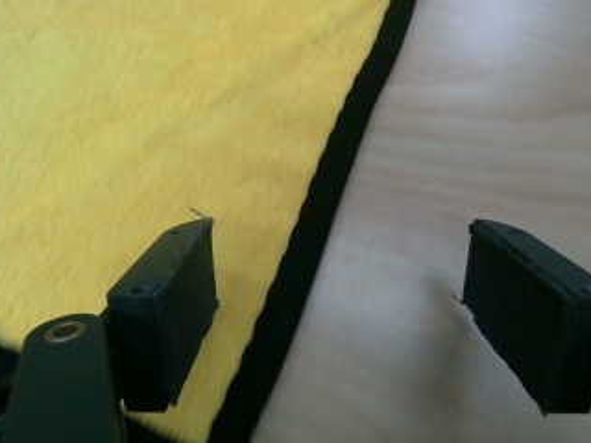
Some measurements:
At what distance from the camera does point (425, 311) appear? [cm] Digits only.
11.1
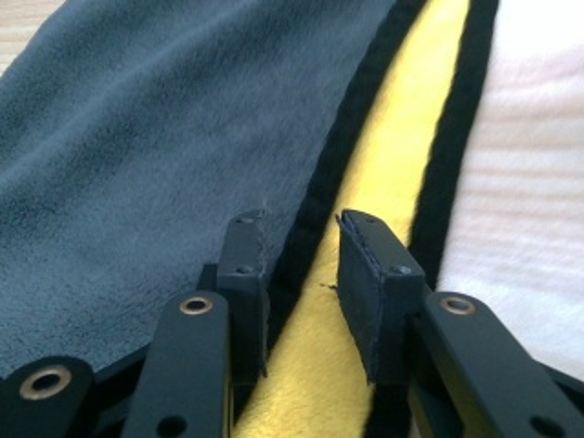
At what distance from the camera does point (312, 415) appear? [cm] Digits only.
10.2
